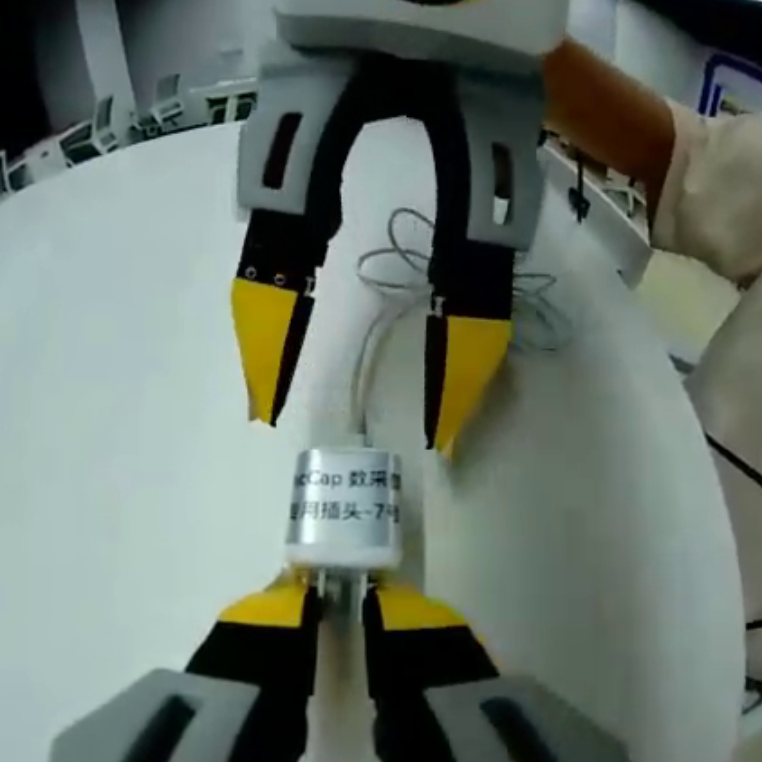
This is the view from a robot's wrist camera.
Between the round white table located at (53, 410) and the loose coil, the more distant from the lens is the loose coil.
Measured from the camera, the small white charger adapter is 104 mm away.
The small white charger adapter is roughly 31 mm across.
